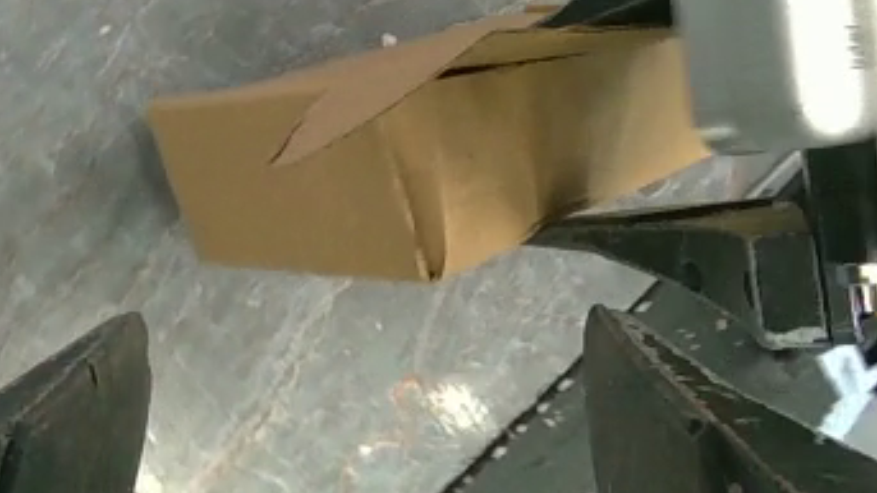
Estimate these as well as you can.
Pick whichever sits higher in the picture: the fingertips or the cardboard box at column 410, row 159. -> the cardboard box at column 410, row 159
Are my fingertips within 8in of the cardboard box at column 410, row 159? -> yes
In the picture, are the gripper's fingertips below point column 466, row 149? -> yes
